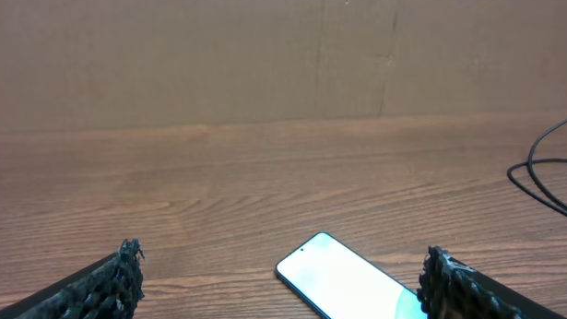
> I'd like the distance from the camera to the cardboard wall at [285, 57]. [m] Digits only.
0.571
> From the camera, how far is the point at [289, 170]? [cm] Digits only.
45.9
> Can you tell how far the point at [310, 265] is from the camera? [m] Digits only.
0.294
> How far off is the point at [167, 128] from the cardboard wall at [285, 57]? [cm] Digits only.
26.9
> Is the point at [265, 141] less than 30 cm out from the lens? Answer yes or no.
no
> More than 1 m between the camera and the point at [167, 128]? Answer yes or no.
no
